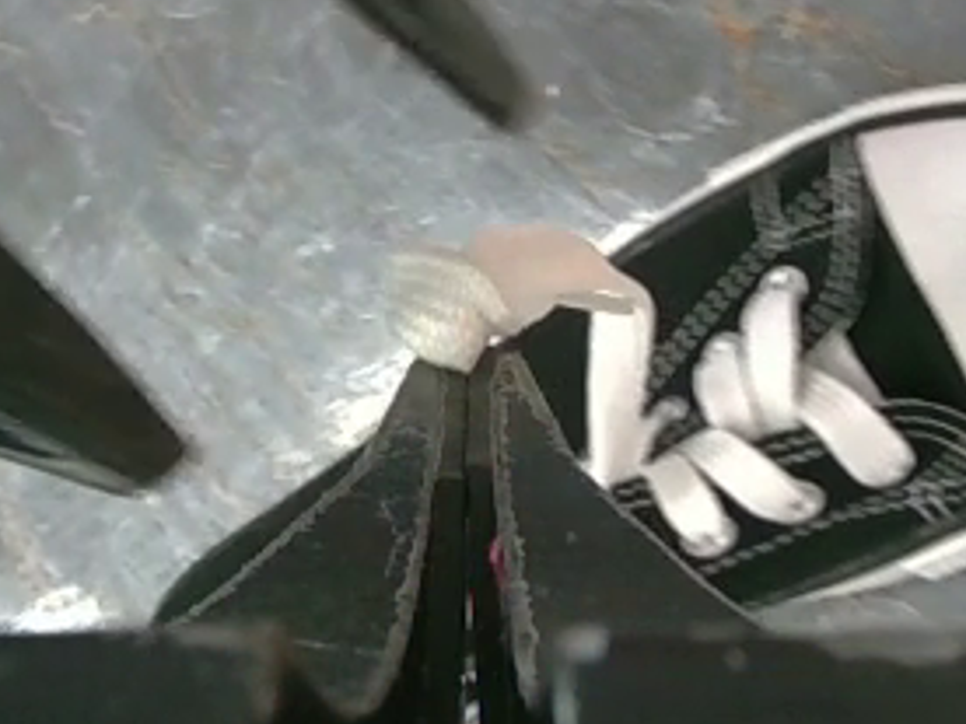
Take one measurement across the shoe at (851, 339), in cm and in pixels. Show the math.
Real size ≈ 9.0 cm
Endpoints: (785, 138), (931, 580)
Size in the image = sqrt((931 - 785)^2 + (580 - 138)^2) = 465 px
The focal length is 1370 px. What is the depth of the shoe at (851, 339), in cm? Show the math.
Distance = focal length * real size / size in the image = 1370 * 9.0 / 465 = 26.5 cm
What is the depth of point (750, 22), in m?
0.316
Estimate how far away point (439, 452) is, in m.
0.113
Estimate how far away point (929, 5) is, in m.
0.301
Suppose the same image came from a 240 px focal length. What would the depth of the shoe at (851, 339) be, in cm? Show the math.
Distance = focal length * real size / size in the image = 240 * 9.0 / 465 = 4.6 cm
